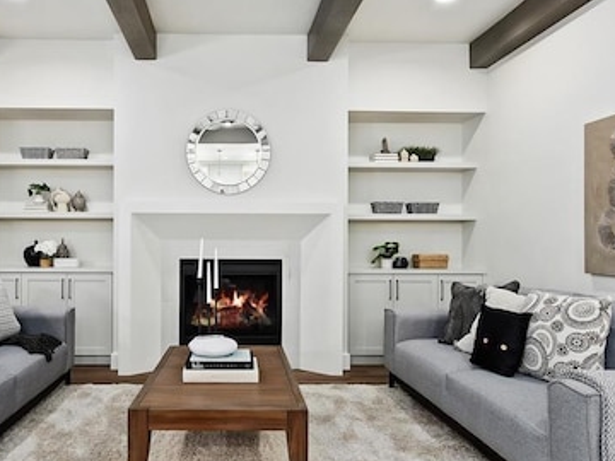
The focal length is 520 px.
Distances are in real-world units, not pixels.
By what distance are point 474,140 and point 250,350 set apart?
9.96 ft

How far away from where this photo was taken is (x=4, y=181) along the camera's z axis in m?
4.46

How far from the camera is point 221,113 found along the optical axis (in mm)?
4277

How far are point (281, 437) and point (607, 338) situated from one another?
1694 mm

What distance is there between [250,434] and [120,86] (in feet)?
9.54

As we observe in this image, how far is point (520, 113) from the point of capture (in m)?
4.30

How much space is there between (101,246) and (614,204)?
3.87 meters

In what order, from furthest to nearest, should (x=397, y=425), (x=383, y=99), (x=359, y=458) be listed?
(x=383, y=99) → (x=397, y=425) → (x=359, y=458)

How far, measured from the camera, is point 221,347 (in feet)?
8.66

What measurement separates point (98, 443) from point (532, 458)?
2021 millimetres

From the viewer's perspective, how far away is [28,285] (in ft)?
13.5

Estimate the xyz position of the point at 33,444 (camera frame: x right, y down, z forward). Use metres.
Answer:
(-1.43, 1.12, 2.51)

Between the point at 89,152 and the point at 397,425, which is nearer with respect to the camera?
the point at 397,425

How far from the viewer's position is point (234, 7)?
148 inches

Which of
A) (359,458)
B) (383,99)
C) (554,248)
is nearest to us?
(359,458)

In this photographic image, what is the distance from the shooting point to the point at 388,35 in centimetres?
447

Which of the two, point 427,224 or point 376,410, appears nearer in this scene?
point 376,410

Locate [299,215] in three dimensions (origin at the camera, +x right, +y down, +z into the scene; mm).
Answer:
(-88, -120, 4431)

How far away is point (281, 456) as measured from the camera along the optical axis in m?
2.57

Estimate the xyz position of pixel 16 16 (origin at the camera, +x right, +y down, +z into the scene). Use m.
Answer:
(-2.18, -1.61, 3.65)

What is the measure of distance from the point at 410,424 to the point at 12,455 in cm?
219

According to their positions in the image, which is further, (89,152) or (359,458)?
(89,152)

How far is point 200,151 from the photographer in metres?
4.26
